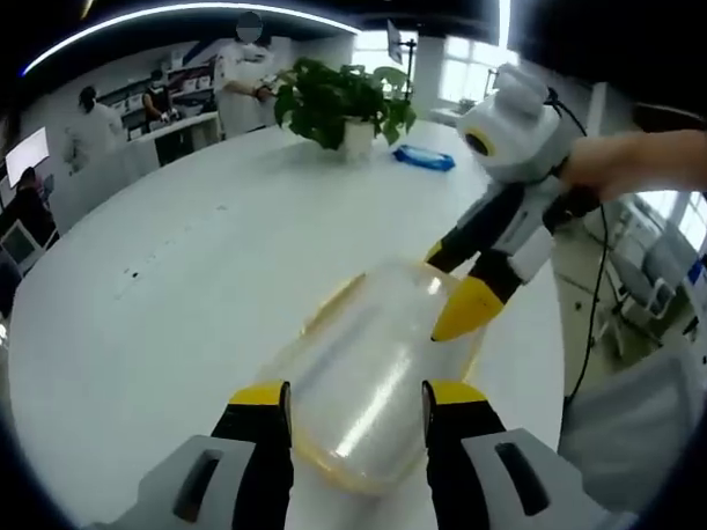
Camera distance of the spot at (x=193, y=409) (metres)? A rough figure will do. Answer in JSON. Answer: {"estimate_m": 0.16}
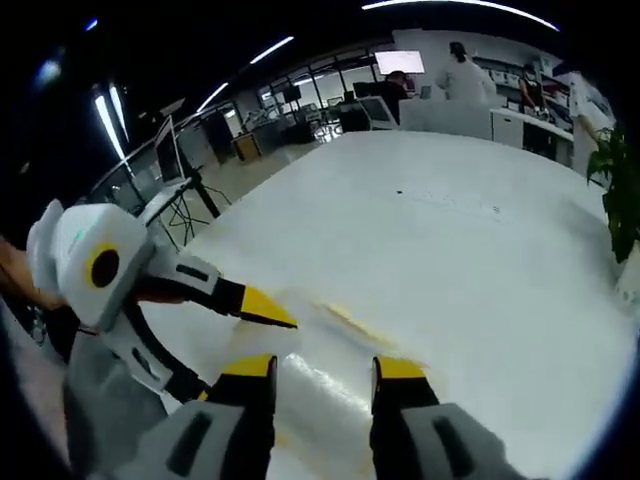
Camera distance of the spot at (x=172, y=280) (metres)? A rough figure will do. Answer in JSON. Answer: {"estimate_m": 0.12}
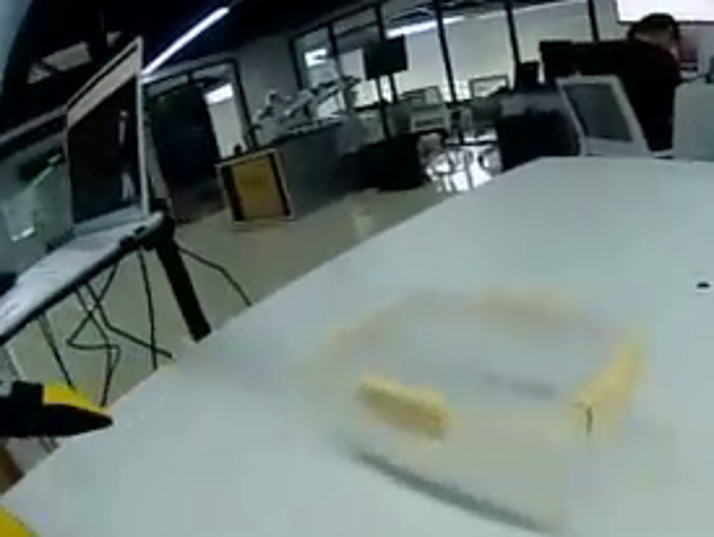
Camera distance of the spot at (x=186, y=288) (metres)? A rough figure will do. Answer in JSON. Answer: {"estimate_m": 0.90}
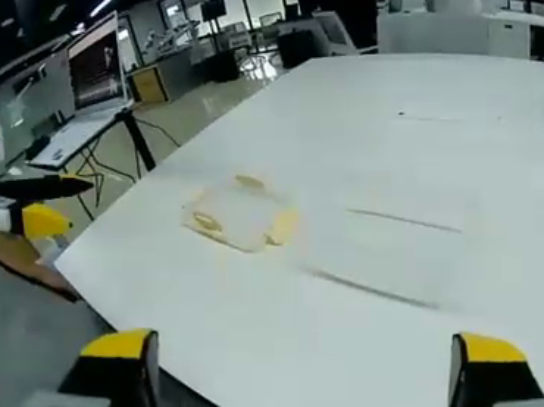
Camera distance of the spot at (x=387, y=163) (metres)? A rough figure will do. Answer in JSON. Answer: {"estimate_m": 0.45}
